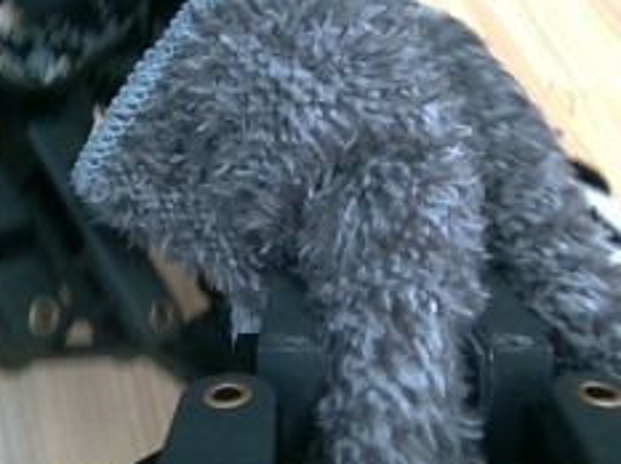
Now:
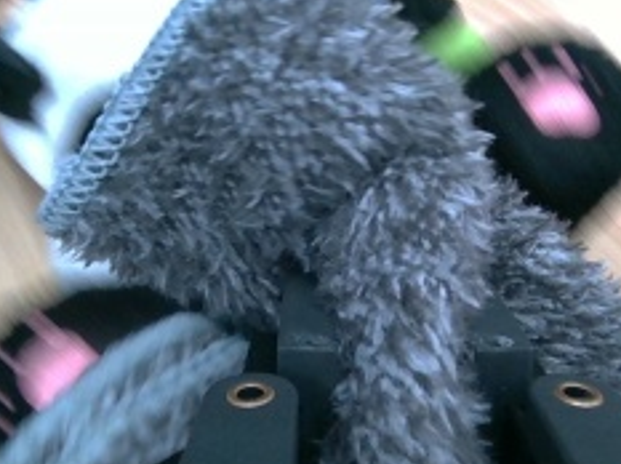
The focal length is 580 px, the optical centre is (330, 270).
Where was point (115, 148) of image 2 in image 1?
moved
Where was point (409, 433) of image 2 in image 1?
moved
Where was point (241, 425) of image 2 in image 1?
on the gripper
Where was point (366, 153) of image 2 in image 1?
moved
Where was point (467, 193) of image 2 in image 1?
moved
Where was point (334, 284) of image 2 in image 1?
moved
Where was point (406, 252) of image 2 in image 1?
moved
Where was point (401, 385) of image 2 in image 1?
moved
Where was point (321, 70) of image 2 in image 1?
moved
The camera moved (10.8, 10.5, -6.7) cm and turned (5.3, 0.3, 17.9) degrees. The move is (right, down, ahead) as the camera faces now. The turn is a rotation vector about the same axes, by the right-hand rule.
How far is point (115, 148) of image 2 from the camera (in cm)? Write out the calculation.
In image 1: it moved, so can't triangulate
Depth ≈ 9.6 cm
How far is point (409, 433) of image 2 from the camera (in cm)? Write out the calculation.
In image 1: it moved, so can't triangulate
Depth ≈ 7.3 cm
